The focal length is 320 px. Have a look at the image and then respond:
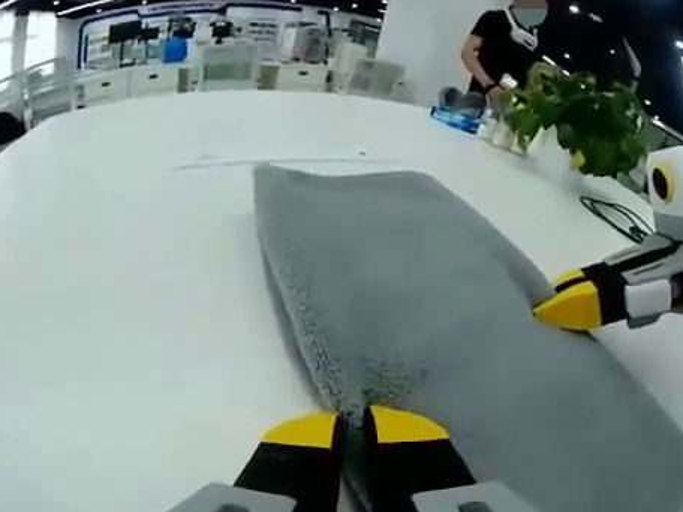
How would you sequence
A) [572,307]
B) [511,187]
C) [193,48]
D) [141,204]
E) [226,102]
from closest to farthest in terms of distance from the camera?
[572,307] → [141,204] → [511,187] → [226,102] → [193,48]

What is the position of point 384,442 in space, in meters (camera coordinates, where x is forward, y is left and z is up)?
(0.080, -0.011, -0.053)

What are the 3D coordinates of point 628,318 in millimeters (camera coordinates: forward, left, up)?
(135, -179, -38)

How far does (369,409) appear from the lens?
10.3 centimetres

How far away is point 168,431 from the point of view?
103 mm

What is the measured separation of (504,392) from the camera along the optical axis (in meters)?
0.124

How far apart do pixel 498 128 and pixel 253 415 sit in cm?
82.0

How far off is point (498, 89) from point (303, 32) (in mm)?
2539

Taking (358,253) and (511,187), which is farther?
(511,187)

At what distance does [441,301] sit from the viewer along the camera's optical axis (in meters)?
0.165

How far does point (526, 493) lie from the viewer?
0.084 metres

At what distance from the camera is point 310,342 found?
136mm

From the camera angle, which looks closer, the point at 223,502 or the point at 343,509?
the point at 223,502

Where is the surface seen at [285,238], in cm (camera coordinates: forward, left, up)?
(18.3, 3.3, 1.0)

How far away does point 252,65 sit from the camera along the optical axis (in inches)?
84.47

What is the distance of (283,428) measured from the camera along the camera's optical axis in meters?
0.089

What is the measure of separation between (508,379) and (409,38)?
358.4 centimetres

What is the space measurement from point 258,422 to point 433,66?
10.551 feet

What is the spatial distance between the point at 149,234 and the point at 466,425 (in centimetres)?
23.4

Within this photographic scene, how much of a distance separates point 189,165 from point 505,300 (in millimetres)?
329

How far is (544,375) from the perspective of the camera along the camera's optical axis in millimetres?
132

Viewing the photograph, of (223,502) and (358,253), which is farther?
(358,253)

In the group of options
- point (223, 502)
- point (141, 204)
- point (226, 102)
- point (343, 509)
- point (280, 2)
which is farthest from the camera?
point (280, 2)
